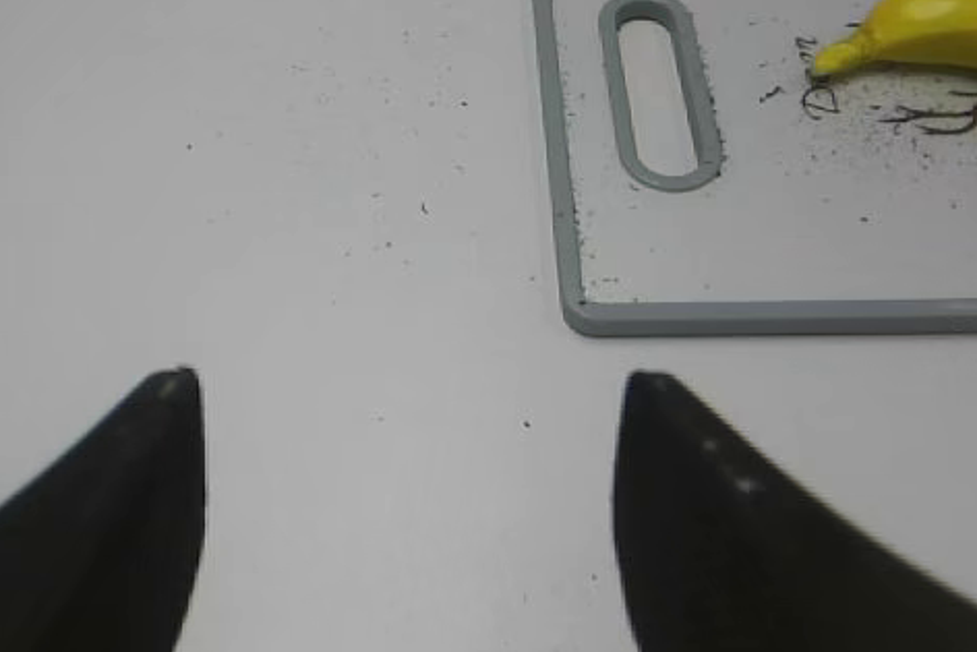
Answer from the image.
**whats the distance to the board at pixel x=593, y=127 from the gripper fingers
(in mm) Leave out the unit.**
312

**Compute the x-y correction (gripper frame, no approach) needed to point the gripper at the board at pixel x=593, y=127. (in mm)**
79 right, 53 down

